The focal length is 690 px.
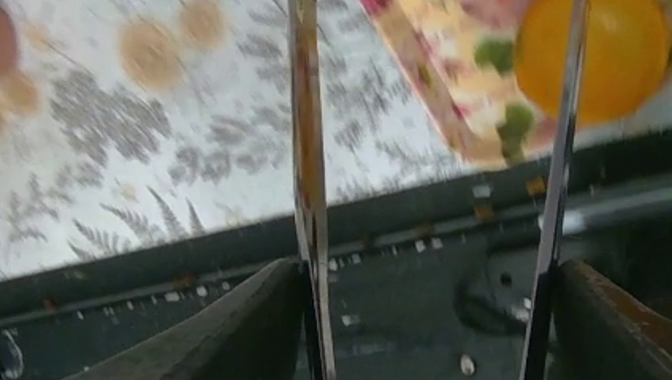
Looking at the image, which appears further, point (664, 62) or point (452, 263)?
point (452, 263)

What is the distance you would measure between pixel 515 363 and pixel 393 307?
76mm

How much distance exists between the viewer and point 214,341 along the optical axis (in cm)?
9.7

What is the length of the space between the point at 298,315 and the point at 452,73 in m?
0.211

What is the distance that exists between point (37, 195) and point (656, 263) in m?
0.390

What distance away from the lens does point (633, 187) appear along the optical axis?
12.53 inches

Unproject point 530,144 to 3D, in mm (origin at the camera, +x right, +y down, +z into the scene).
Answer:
(91, -21, 311)

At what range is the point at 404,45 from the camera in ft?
1.056

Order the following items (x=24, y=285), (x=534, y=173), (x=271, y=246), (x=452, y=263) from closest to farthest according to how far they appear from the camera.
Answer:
(x=534, y=173) → (x=452, y=263) → (x=271, y=246) → (x=24, y=285)

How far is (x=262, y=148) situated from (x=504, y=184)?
0.448 ft

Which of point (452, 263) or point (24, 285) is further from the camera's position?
point (24, 285)

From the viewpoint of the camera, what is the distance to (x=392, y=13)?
321 mm

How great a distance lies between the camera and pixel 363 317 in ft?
1.334

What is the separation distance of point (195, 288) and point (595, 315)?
1.240ft

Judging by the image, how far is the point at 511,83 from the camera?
315 millimetres

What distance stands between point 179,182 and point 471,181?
0.177 meters

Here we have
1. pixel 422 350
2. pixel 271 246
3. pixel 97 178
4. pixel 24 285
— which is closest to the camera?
pixel 422 350

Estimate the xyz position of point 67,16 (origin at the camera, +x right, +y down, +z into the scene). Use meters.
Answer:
(-0.151, -0.099, 0.414)

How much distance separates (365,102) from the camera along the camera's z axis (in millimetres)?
355

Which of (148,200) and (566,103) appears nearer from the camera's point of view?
(566,103)

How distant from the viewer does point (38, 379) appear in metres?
0.557

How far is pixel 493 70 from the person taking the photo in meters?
0.316

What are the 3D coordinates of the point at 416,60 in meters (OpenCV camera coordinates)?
(0.039, -0.061, 0.323)
